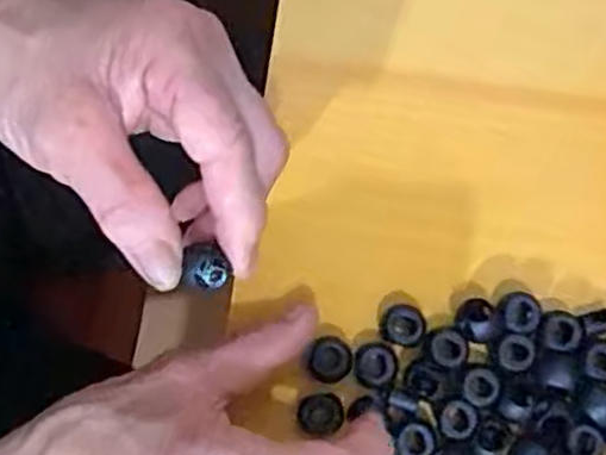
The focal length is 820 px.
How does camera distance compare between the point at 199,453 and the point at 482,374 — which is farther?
the point at 482,374

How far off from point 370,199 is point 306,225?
2.9 cm

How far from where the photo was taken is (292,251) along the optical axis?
0.336 metres

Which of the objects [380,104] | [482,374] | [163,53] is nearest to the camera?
[163,53]

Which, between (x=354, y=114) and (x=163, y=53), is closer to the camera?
(x=163, y=53)

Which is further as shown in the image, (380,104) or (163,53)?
(380,104)

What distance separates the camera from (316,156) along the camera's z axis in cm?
34.2

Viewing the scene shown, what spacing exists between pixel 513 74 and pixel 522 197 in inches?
2.10

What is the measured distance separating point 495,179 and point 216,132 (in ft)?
0.460

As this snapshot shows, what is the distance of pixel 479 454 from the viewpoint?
1.017 ft

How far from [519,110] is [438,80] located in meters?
0.036

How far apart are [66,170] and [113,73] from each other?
33 mm

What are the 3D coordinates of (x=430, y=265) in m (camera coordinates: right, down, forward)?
(0.052, 0.015, 0.333)

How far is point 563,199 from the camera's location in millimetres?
340

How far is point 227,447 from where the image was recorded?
254 millimetres

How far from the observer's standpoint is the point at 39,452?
0.275 m

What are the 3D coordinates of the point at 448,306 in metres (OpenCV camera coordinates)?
(0.058, 0.032, 0.330)

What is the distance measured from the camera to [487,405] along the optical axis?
31.2 centimetres

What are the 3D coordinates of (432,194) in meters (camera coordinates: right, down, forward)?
(0.054, -0.014, 0.339)

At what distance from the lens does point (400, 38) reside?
35.3 cm

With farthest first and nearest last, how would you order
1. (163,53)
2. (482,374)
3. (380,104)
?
(380,104) > (482,374) > (163,53)

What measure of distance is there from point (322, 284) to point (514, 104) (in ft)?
0.368

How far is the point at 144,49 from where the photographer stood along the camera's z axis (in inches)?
9.71
